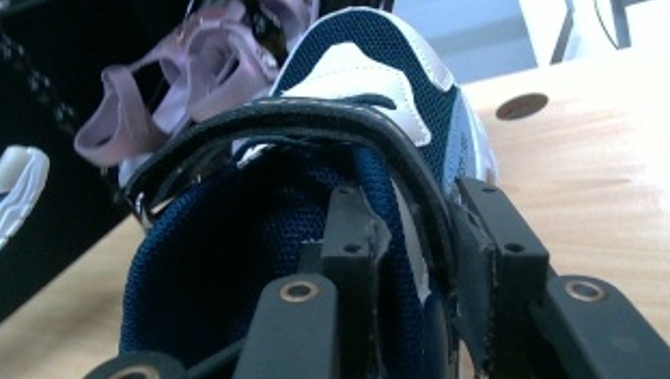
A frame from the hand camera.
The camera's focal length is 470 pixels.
Q: Estimate depth: the surface at column 37, row 362. (in cm) A rough figure will do.
A: 46
Q: Find the depth of the surface at column 449, row 35. (in cm) A rough figure will do.
A: 175
Q: How far from the camera would you say the surface at column 48, row 242 is (cm)? A rough figure will do.
A: 122
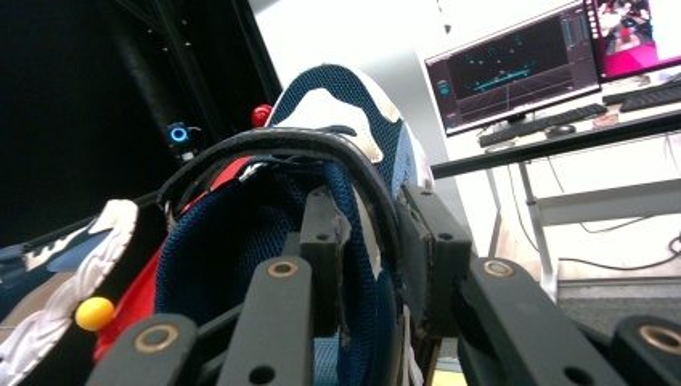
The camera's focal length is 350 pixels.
Q: Estimate depth: the surface at column 588, row 139. (in cm) A rough figure will do.
A: 85
Q: Find the depth of the surface at column 402, row 254. (in cm) A rough figure will do.
A: 9
Q: How far from the camera would you say the surface at column 347, row 28 is (cm)? A rough figure will do.
A: 160
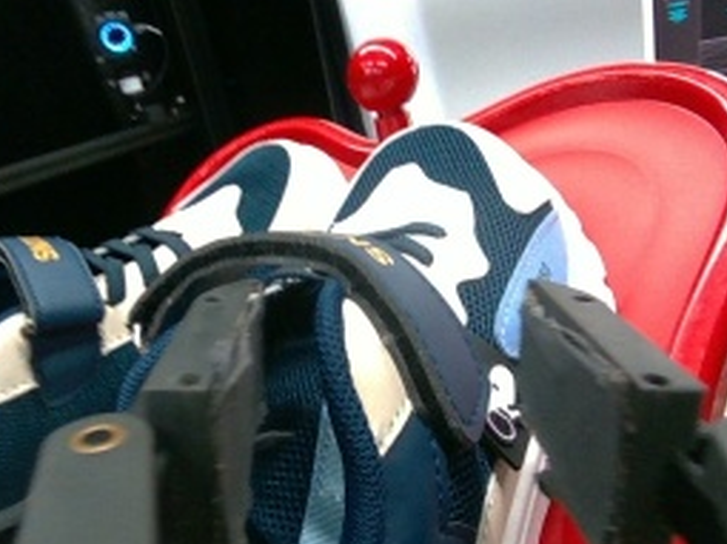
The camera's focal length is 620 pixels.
Q: Estimate depth: the surface at column 691, row 138. (in cm) A rough figure will do.
A: 21
Q: Find the depth of the surface at column 400, row 286. (in cm) A rough figure will do.
A: 11
Q: How far from the camera would you say the surface at column 280, row 263 is (cm)? A rough figure will do.
A: 11
